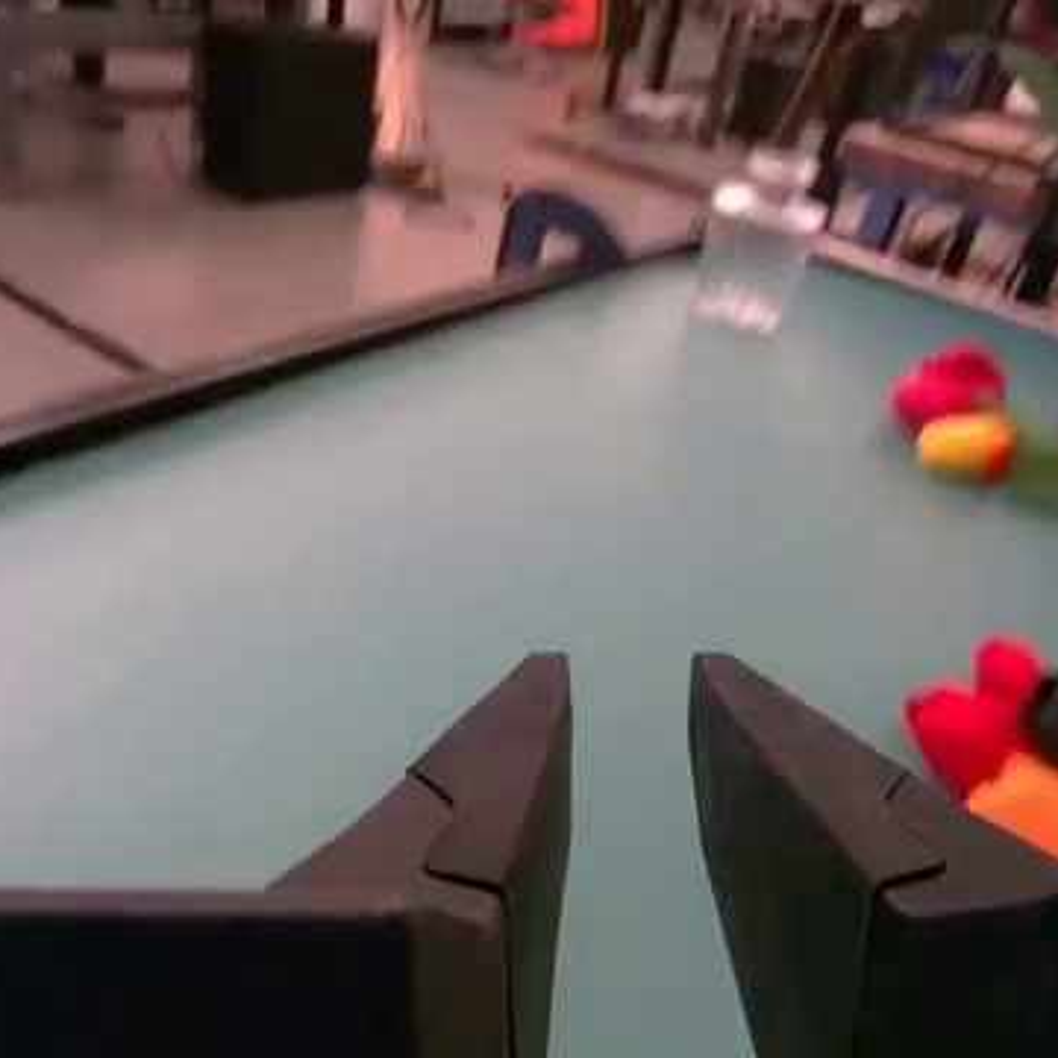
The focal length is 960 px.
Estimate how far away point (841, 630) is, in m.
0.354
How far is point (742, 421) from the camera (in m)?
0.494
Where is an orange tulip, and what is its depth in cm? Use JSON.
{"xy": [968, 442], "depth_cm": 47.6}
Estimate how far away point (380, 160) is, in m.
4.014
